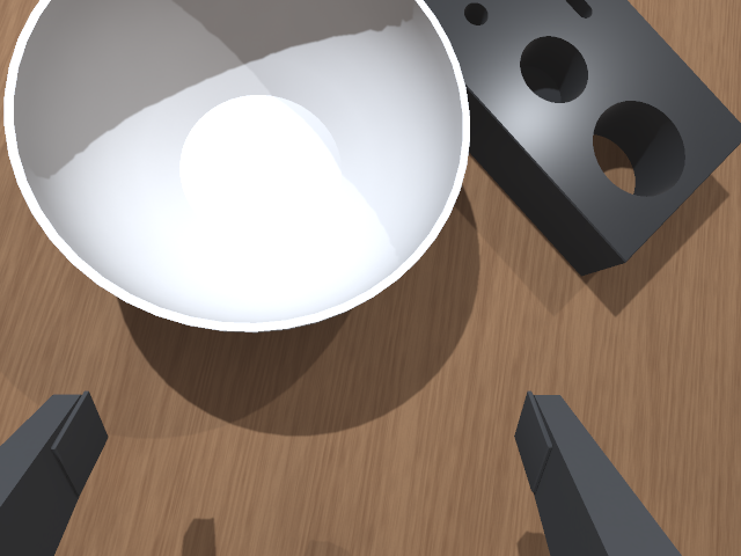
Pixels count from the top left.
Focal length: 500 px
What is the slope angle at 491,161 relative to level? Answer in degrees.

Approximately 90°

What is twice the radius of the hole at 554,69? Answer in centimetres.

Approximately 2.9 cm

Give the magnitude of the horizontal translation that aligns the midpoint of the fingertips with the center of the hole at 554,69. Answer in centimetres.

Approximately 16.0 cm

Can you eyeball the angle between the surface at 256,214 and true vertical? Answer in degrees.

Approximately 90°

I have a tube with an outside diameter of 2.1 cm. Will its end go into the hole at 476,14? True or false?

False

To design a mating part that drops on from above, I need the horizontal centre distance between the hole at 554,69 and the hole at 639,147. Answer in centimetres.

Approximately 4.6 cm

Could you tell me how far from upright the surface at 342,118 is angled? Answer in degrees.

Approximately 59°

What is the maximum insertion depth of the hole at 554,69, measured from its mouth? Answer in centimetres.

Approximately 2.1 cm

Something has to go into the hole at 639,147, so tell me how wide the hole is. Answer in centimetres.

Approximately 4.1 cm

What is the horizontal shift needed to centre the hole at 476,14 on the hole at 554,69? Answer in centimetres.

Approximately 3.8 cm

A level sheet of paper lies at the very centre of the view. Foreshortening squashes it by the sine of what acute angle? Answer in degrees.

Approximately 77°

